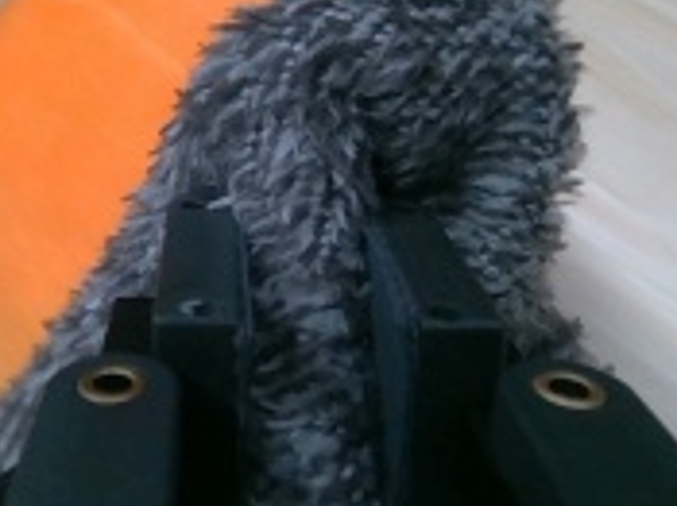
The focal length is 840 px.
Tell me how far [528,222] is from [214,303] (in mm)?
48

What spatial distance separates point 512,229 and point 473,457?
0.037 metres

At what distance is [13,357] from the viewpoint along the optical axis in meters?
0.138

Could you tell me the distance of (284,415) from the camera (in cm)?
8.4

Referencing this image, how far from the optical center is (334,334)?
0.088 metres

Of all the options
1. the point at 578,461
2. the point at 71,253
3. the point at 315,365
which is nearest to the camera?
the point at 578,461

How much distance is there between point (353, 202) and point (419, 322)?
24mm

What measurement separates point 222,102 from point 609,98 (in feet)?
0.562

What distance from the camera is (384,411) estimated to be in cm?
8.3

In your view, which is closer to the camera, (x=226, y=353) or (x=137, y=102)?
(x=226, y=353)

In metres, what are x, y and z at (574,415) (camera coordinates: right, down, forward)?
(0.018, 0.012, 0.070)

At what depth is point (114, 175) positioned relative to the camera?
5.04 inches

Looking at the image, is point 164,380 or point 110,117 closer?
point 164,380

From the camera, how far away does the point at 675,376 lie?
0.196 meters

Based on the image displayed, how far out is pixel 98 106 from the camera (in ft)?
0.440

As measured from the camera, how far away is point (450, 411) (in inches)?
3.01

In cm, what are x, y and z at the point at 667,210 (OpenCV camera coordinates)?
(7.9, -1.1, 22.1)

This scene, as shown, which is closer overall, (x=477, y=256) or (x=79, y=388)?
(x=79, y=388)

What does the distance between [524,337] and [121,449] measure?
54 millimetres

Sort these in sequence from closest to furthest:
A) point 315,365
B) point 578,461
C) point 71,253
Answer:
point 578,461
point 315,365
point 71,253

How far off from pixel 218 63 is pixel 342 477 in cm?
5.1

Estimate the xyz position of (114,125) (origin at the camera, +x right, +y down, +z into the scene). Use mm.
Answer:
(-36, -20, 131)

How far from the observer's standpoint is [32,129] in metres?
0.147
